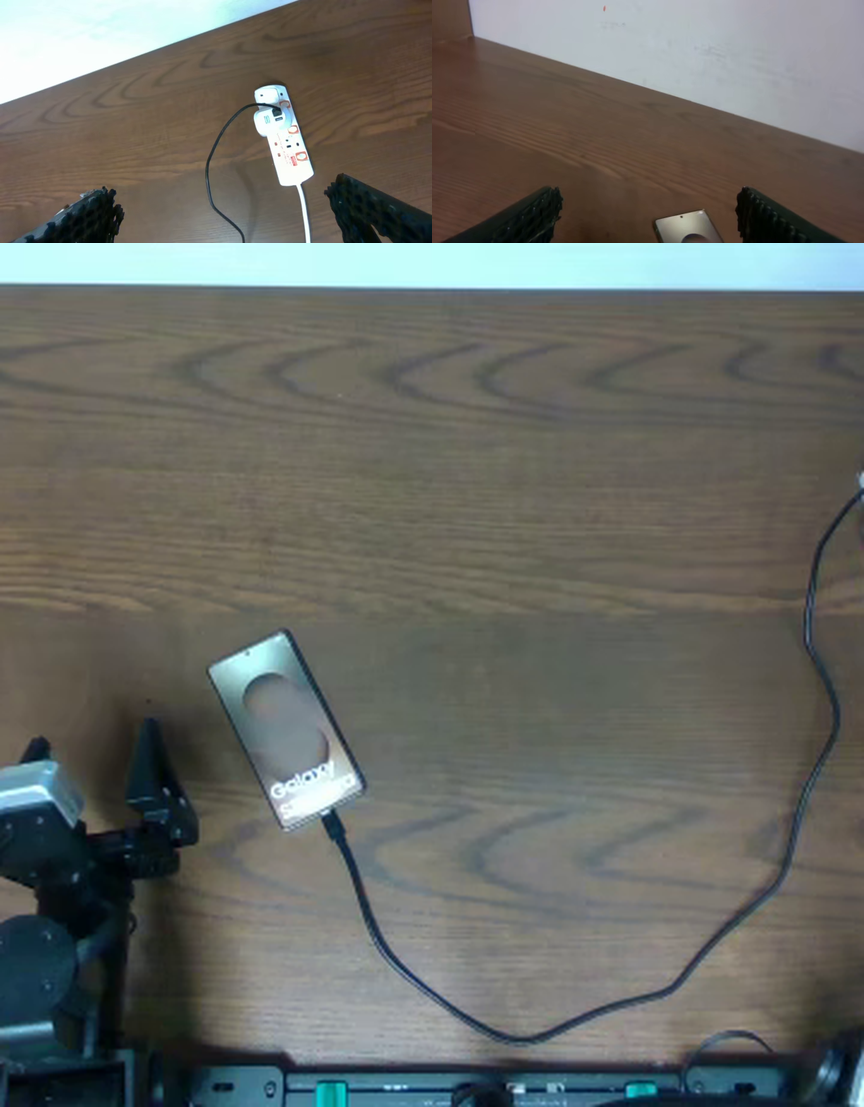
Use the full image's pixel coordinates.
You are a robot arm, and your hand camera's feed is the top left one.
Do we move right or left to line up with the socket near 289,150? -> right
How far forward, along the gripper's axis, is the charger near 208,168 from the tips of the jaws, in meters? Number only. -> 0.327
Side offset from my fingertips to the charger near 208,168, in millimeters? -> 14 left
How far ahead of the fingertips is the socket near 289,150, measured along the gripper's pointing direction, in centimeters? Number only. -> 29.4
